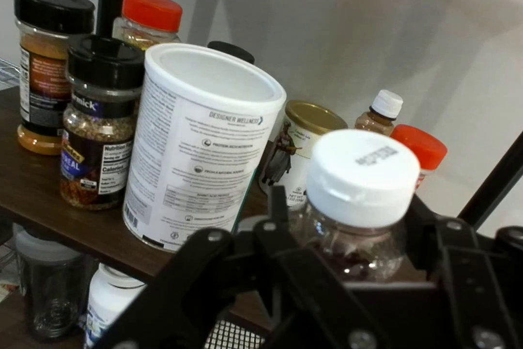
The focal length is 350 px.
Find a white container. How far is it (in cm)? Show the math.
Pixel: (202, 145)
Edges: (134, 141), (260, 159)
Size in the image = sqrt((260 - 134)^2 + (159 - 141)^2) = 127 px
Physical size: about 9.3 cm
Distance from the camera = focal length * physical size / size in the image = 350 * 9.3 / 127 = 25.6 cm
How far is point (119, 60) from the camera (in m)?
0.240
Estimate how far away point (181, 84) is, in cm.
21.7
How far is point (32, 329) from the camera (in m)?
0.519
